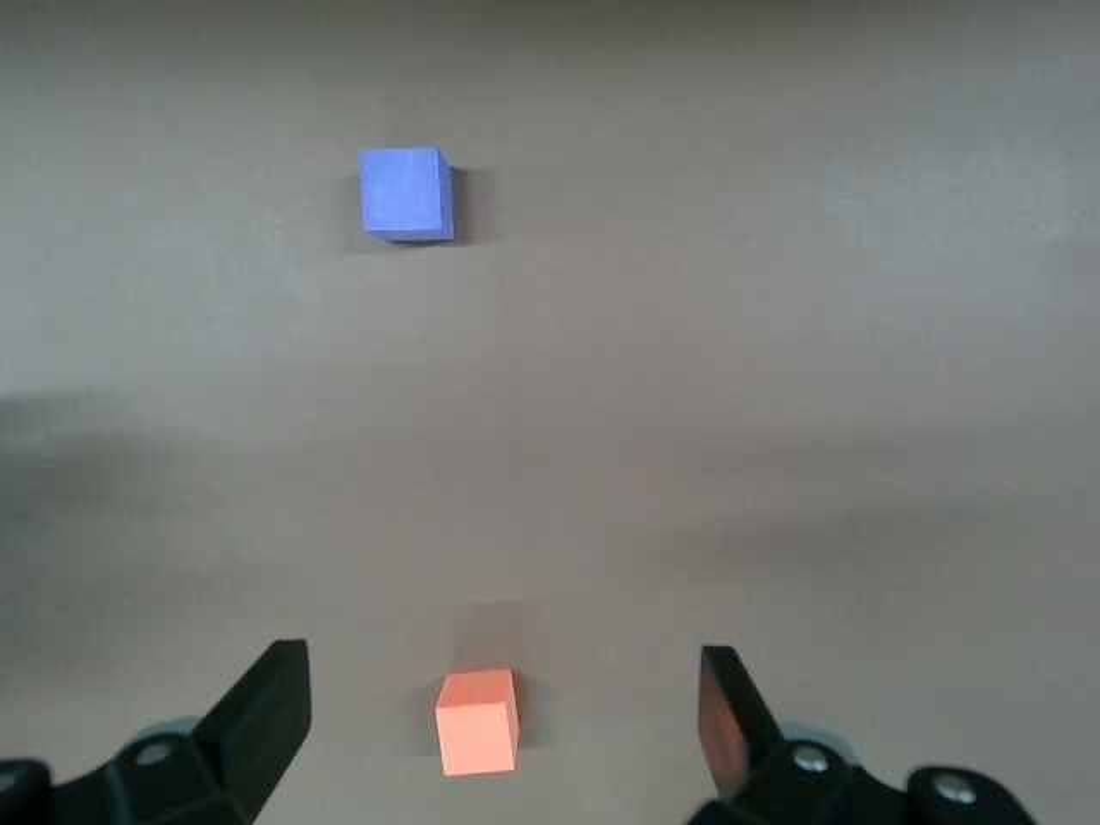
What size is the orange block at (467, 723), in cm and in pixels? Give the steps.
True size ≈ 6.9 cm
Opposite edges: (436, 726), (517, 719)
Size in the image = √((517 − 436)² + (726 − 719)²) = 81 px
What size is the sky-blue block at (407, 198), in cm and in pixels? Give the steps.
True size ≈ 6.7 cm
Opposite edges: (407, 148), (407, 239)
Size in the image = 239 − 148 = 91 px
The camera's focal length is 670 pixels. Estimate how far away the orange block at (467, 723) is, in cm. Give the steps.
Distance from the camera = focal length × true size / size in the image = 670 × 6.9 / 81 = 57.1 cm
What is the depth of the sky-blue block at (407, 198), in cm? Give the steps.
Distance from the camera = focal length × true size / size in the image = 670 × 6.7 / 91 = 49.3 cm
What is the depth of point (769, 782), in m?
0.100
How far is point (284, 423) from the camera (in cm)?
58.4
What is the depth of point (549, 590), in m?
0.604
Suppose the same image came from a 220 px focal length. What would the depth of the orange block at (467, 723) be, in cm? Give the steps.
Distance from the camera = focal length × true size / size in the image = 220 × 6.9 / 81 = 18.7 cm
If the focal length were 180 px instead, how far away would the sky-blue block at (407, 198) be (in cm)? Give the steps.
Distance from the camera = focal length × true size / size in the image = 180 × 6.7 / 91 = 13.3 cm
